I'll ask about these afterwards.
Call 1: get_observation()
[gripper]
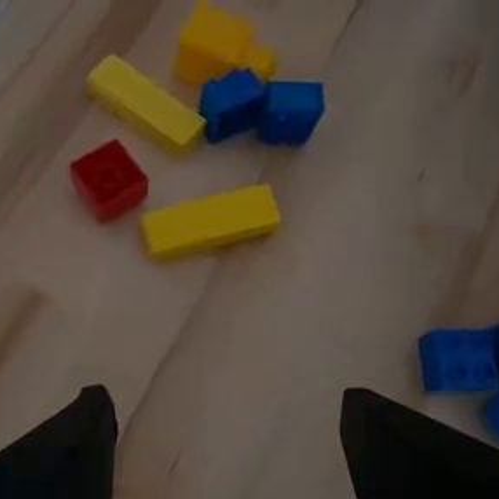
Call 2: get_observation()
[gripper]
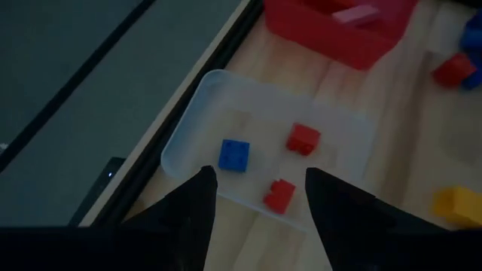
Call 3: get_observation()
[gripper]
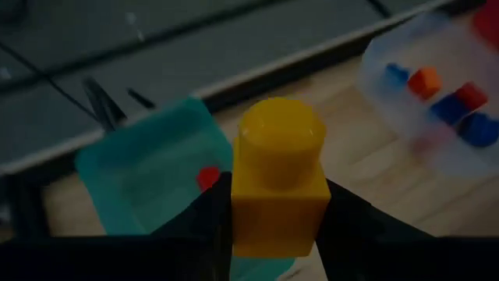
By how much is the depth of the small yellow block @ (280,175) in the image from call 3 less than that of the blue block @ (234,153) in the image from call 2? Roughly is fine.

20 cm.

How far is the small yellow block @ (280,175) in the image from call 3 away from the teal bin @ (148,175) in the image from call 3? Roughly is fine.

25 cm.

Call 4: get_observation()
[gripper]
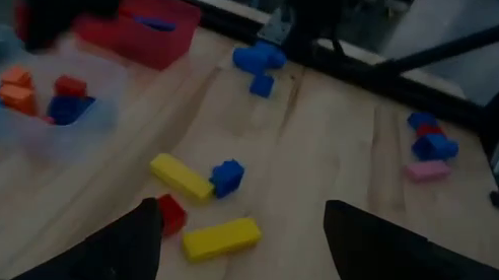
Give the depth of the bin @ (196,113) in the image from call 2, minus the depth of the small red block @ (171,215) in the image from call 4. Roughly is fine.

-4 cm.

